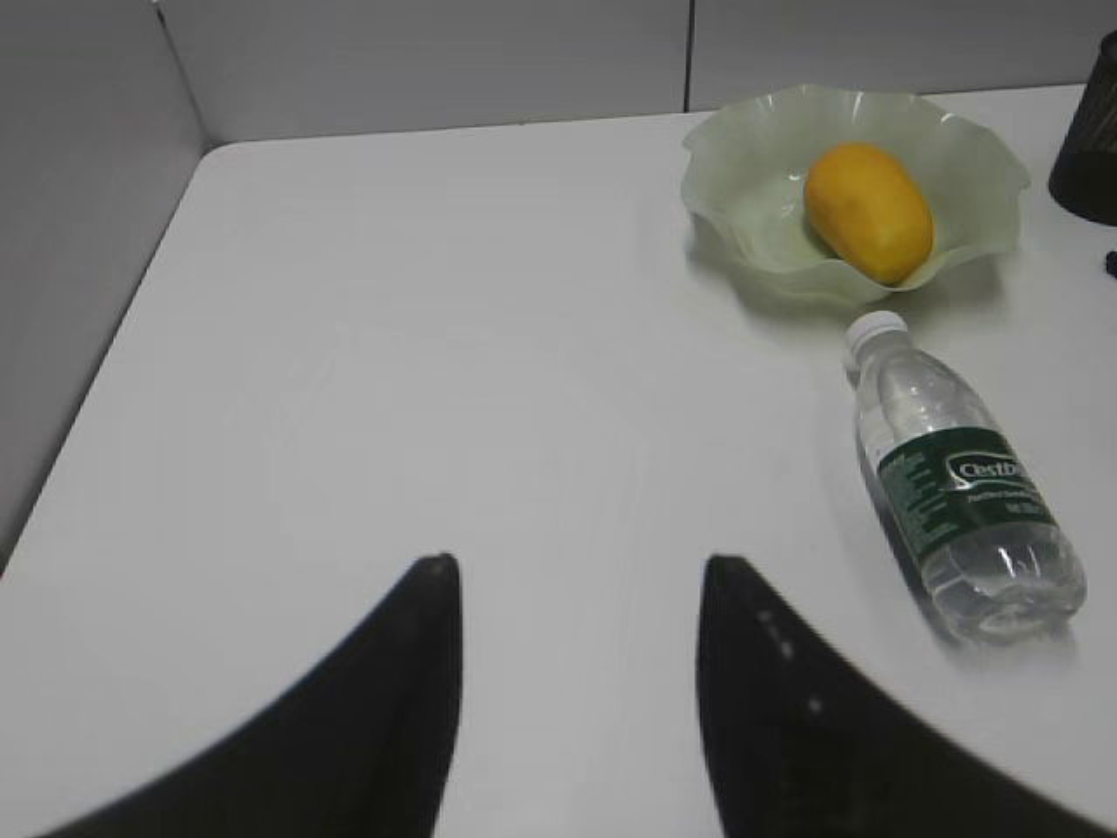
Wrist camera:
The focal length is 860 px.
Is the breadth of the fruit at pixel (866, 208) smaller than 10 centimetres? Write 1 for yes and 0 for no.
1
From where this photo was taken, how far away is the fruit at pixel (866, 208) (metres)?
approx. 0.519 metres
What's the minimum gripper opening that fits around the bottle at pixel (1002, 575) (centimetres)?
approx. 5.5 centimetres
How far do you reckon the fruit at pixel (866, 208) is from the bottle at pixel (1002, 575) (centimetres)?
approx. 25.6 centimetres
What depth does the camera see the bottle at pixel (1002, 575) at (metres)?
approx. 0.338 metres
